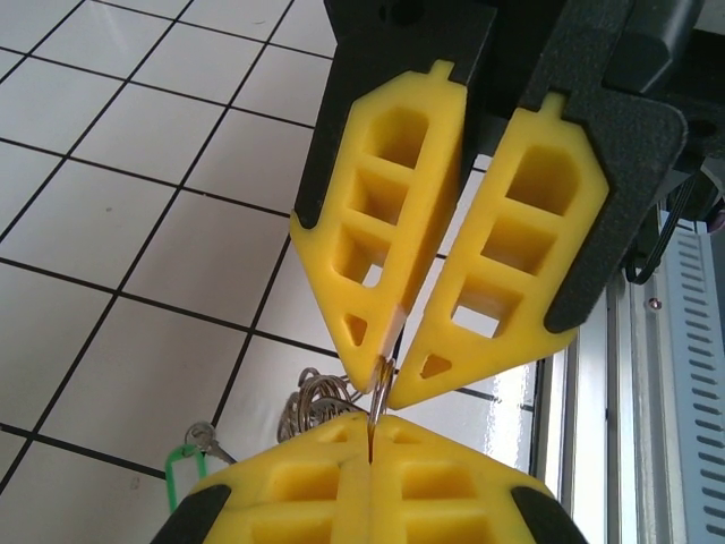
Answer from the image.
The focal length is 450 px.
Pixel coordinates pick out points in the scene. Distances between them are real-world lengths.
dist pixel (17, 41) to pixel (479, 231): 54 centimetres.
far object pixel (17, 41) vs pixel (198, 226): Pixel (17, 41).
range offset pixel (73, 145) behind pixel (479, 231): 29 centimetres.
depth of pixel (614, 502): 28 centimetres.
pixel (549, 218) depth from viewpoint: 8 centimetres.
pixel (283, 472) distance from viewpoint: 7 centimetres.
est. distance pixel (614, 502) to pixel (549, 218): 28 centimetres.
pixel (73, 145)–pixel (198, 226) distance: 14 centimetres.
